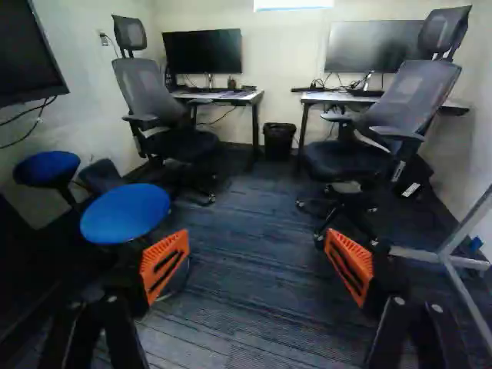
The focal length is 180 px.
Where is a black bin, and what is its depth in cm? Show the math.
Location: (279, 134)
Opposite edges: (265, 141), (291, 142)
Span in pixels = √((291 − 265)² + (142 − 141)²) = 26 px
Physical span ≈ 30.5 cm
Depth = focal length × physical span ÷ span in pixels = 180 × 30.5 ÷ 26 = 211.2 cm
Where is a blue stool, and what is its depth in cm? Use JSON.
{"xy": [48, 169], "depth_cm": 101.4}
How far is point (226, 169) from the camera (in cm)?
208.0
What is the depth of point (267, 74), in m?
1.93
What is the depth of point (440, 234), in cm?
128.1
